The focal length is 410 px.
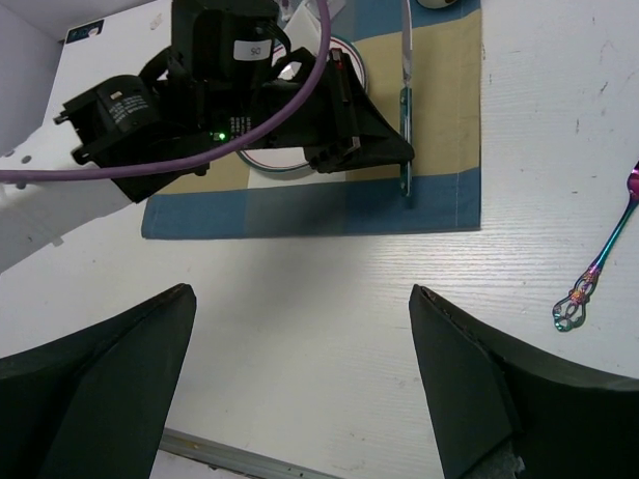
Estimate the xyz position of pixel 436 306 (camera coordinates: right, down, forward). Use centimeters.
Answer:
(3.5, 2.0, 12.0)

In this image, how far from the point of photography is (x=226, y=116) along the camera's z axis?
316 millimetres

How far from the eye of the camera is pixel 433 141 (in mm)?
450

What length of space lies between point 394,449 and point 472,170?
0.956 ft

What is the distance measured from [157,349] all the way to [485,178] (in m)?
0.39

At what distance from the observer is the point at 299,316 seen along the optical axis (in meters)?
0.47

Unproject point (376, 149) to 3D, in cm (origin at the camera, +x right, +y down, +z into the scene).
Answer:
(5.4, -8.6, 39.1)

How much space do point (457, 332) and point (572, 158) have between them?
1.216ft

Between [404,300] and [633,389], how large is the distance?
0.38 metres

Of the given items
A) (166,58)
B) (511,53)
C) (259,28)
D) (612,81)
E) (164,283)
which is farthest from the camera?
(164,283)

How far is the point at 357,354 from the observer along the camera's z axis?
0.43 meters

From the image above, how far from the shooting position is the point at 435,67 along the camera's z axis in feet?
1.55

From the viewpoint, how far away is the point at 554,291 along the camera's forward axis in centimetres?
36.6

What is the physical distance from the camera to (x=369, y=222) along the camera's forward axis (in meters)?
0.46

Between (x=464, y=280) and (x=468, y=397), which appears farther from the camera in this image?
(x=464, y=280)

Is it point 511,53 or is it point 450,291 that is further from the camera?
point 511,53

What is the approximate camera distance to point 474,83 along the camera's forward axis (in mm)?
448

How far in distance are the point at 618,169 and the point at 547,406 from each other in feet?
1.31

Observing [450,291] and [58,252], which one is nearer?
[450,291]

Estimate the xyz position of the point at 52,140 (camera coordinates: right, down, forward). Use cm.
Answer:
(-18.1, -6.7, 27.4)

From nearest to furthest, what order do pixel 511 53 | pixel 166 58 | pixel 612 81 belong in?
pixel 166 58, pixel 612 81, pixel 511 53

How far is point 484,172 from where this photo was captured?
0.42 meters

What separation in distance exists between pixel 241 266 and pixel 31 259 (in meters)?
0.46
